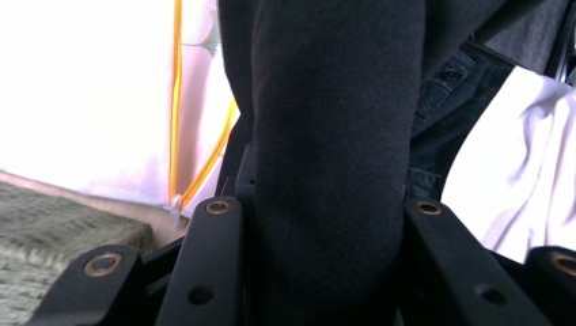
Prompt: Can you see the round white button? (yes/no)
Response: No

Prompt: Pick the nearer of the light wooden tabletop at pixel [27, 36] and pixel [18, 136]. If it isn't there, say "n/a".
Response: n/a

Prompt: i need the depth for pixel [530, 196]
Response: 30.0 cm

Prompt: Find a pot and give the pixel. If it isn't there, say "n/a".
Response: n/a

